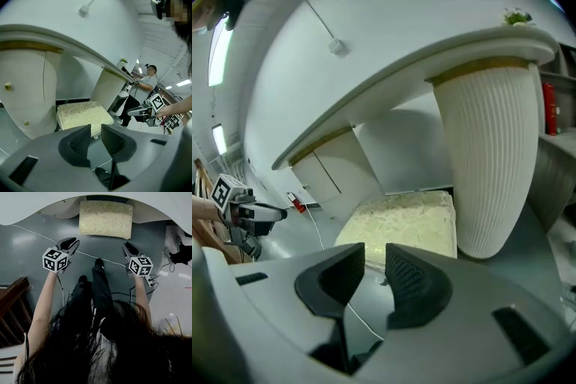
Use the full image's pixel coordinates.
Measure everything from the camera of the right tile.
<question>What's the range from the camera to pixel [386, 137], in cm?</question>
<answer>73.1</answer>
<question>Check the photo: how much farther is pixel [441, 164] than pixel [366, 235], in cm?</question>
<answer>42.9</answer>
<question>Which one's further back, pixel [285, 206] or pixel [406, 134]?</question>
<answer>pixel [285, 206]</answer>
<question>I'd like the distance from the camera to pixel [316, 175]. Give it in cm.</question>
<answer>43.6</answer>
<question>How far back from the lens is pixel [276, 162], in cm?</question>
<answer>32.1</answer>
